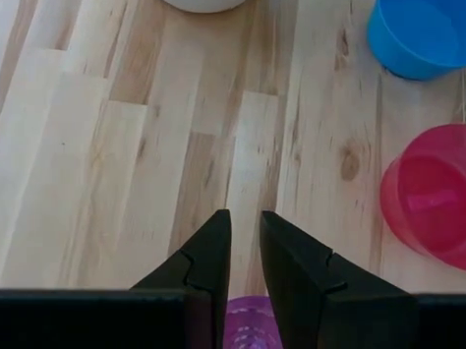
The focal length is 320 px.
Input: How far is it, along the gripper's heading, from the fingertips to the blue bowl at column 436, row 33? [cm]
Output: around 26.3 cm
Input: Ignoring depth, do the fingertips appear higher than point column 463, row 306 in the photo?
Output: yes
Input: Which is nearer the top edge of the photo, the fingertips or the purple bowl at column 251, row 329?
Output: the fingertips
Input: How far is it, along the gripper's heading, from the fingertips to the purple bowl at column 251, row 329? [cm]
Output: around 10.5 cm
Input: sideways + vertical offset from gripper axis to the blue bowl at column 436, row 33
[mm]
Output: right: 217 mm and up: 82 mm
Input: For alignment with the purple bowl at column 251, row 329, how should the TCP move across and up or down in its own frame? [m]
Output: right: 0.017 m and down: 0.153 m
